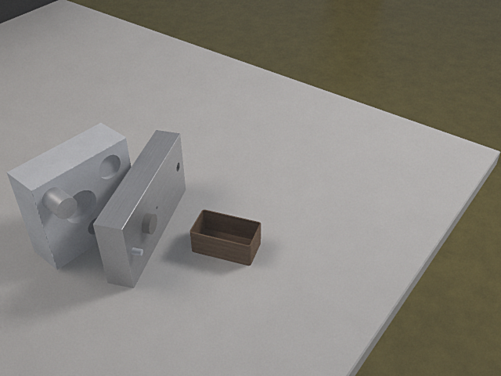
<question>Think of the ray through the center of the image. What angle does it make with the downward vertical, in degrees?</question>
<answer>50</answer>
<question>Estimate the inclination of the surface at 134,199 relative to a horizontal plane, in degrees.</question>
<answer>1</answer>
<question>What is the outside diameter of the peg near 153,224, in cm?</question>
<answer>2.6</answer>
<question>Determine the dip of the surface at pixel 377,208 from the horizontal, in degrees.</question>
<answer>0</answer>
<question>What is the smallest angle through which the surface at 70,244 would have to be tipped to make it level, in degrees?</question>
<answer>90</answer>
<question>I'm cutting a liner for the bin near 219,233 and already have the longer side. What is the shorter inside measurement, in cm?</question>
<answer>4.4</answer>
